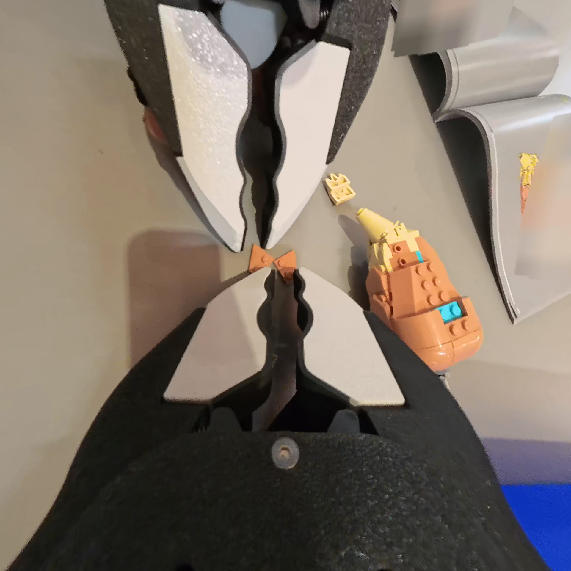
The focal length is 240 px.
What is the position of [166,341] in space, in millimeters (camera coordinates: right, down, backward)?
(-40, 19, -80)

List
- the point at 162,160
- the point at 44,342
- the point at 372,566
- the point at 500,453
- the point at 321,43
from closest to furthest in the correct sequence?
the point at 372,566, the point at 321,43, the point at 44,342, the point at 162,160, the point at 500,453

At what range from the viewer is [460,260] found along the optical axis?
0.189 metres

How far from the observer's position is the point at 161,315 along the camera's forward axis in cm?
13.0

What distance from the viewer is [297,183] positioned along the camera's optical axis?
116mm

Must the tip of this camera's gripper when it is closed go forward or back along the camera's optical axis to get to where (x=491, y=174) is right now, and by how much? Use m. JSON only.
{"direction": "forward", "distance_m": 0.032}

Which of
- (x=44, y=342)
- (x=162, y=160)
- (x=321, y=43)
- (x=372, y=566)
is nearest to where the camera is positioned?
(x=372, y=566)

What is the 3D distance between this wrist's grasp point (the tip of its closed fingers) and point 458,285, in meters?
0.140

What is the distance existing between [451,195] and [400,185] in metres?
0.049

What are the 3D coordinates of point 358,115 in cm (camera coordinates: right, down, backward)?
(5.5, -12.9, -18.1)

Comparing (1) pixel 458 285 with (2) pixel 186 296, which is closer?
(2) pixel 186 296

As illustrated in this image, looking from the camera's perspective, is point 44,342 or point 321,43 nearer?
point 321,43

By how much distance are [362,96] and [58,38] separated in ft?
0.562

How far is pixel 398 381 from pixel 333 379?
0.063ft

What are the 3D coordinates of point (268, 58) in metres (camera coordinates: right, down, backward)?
(-0.007, -0.100, -0.105)

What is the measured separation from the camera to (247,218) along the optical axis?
0.149m

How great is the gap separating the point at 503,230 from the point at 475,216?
0.072 feet

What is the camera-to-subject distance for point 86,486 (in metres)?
0.048

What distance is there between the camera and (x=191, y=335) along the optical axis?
82 millimetres

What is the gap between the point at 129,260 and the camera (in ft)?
0.423

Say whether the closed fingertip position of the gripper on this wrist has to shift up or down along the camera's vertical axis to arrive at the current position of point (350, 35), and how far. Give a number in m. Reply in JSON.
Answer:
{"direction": "up", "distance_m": 0.083}

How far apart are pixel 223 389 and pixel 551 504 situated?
24.1 cm

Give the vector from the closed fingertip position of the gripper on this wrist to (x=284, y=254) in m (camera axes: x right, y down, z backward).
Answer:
(-0.001, -0.011, -0.008)

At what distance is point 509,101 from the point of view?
0.657 ft

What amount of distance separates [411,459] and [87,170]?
0.599 ft

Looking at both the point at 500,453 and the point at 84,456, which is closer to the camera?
the point at 84,456

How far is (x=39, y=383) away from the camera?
0.112 metres
